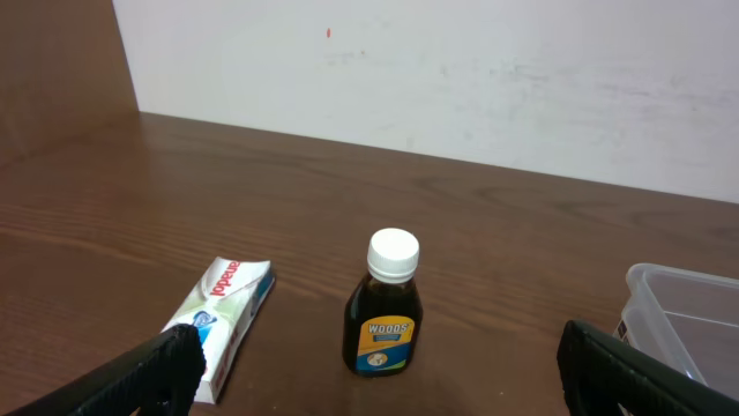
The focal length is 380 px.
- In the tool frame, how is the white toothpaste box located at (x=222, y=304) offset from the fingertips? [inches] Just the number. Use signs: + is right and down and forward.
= [-4.3, 4.3, 5.6]
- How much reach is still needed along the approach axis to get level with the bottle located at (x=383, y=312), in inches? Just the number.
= 4.3
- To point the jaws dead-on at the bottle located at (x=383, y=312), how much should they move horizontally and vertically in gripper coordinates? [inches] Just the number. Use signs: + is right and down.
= [0.3, 3.4]
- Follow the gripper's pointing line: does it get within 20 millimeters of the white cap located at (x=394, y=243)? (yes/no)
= no
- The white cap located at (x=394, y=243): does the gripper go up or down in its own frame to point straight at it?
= down
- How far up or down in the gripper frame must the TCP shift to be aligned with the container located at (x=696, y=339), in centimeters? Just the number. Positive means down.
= 12.2
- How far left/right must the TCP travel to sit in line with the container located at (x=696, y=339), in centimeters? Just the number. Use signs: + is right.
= 22.5
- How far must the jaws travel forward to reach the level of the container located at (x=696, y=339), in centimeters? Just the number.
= 12.2
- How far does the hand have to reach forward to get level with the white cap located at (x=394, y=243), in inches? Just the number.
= 4.7
